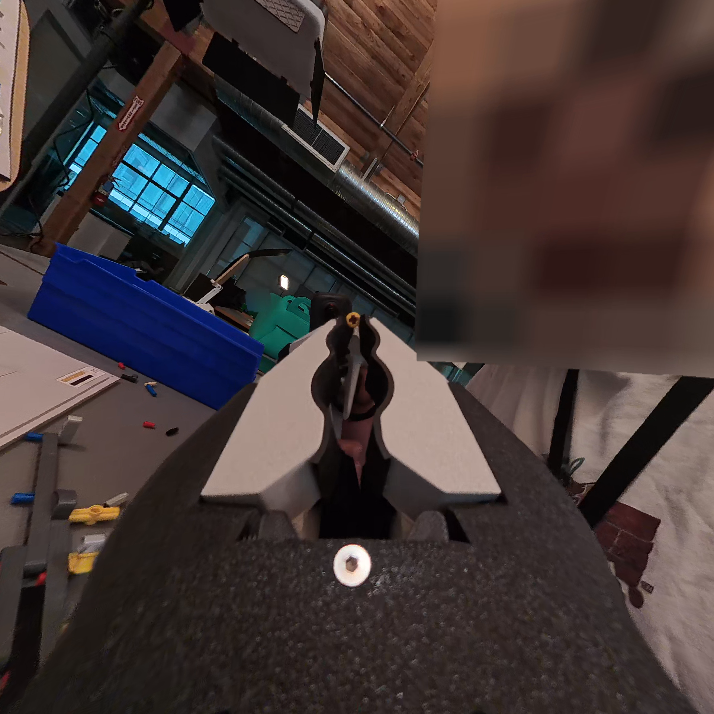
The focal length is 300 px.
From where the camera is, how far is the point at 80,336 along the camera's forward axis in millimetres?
396

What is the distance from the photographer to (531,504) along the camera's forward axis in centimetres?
6.3

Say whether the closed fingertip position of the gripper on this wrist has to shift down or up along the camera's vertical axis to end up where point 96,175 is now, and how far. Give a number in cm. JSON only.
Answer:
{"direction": "up", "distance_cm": 199.0}

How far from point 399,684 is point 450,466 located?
1.55 inches

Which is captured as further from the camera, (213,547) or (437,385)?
(437,385)

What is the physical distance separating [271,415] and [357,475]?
7.09 inches

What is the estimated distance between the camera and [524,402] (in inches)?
11.91

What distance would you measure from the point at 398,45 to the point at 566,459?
3.668 m

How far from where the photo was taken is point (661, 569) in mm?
175

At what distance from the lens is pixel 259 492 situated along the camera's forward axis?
64mm

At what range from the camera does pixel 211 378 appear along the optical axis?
0.439m

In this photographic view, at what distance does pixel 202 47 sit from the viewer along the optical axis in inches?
134.59

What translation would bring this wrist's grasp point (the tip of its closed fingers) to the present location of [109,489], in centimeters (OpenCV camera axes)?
(-17.6, 10.9, 6.0)

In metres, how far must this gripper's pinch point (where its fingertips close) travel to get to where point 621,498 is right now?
0.215

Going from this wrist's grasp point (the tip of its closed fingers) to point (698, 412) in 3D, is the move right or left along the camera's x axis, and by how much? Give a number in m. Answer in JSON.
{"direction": "right", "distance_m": 0.219}

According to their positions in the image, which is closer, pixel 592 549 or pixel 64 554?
pixel 592 549

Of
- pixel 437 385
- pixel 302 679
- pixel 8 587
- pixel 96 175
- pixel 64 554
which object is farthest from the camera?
pixel 96 175

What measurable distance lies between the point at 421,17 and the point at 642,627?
3537 millimetres

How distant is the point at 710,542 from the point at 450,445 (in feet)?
0.688

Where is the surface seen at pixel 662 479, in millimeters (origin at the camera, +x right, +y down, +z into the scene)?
(196, 79, 192)

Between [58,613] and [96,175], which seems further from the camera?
[96,175]

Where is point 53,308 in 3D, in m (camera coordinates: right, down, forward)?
(-0.388, -0.062, 0.382)

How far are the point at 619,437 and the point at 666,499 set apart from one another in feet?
0.136

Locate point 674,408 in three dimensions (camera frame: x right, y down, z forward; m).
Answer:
(0.199, 0.033, 0.188)

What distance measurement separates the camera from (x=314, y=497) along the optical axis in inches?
2.78

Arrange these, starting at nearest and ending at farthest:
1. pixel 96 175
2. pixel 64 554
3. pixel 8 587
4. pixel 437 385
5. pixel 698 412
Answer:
pixel 437 385 → pixel 8 587 → pixel 64 554 → pixel 698 412 → pixel 96 175

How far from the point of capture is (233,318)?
272.7cm
